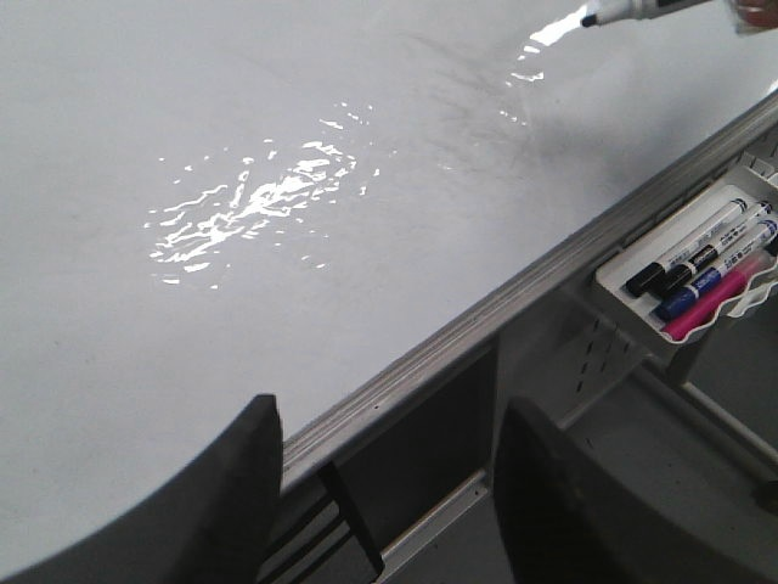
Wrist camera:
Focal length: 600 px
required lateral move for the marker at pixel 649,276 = Right
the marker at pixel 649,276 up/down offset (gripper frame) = Down: 11 centimeters
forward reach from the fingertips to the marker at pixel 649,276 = 36 centimeters
